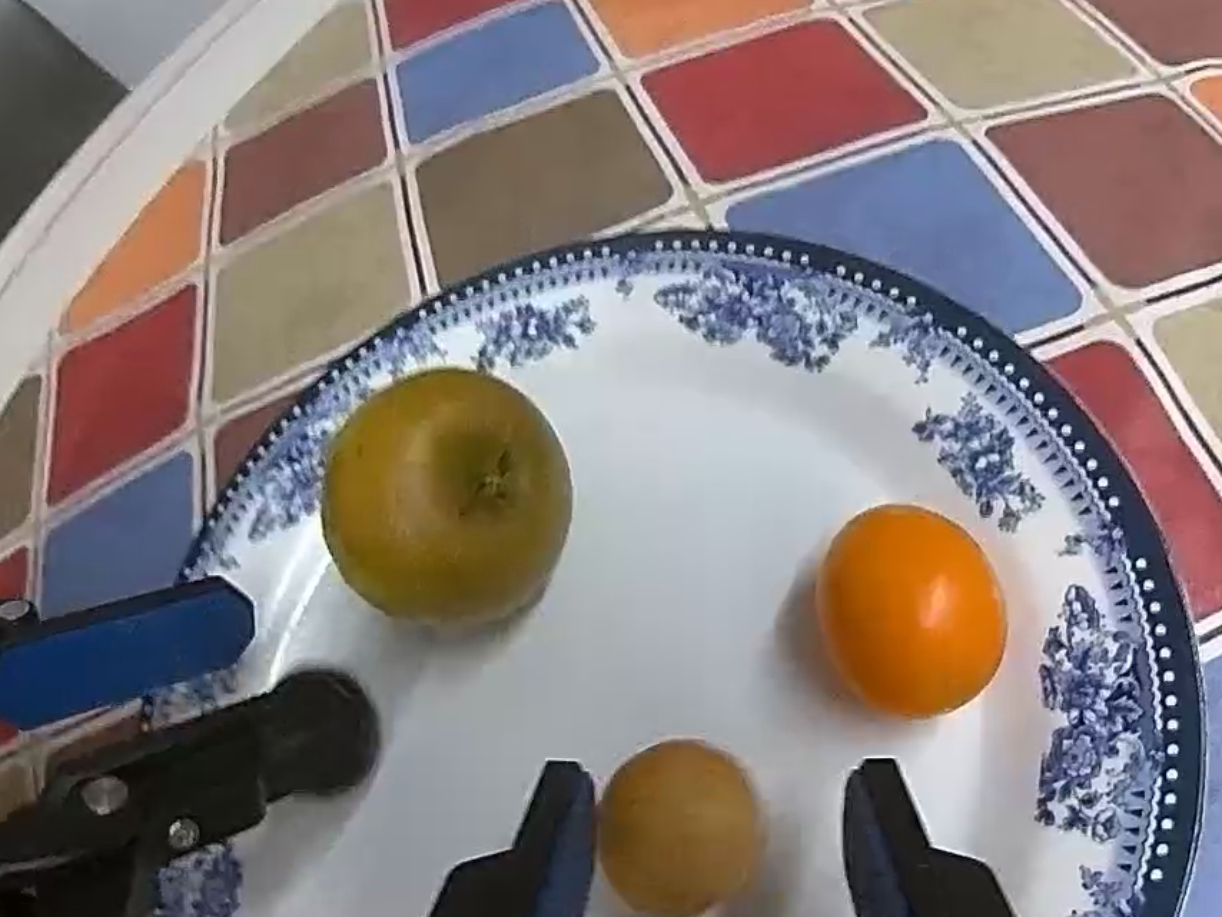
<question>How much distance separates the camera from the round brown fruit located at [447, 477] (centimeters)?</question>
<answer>14.7 centimeters</answer>
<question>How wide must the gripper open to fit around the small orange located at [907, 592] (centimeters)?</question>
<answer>3.1 centimeters</answer>
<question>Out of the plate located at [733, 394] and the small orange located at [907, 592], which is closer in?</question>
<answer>the small orange</answer>
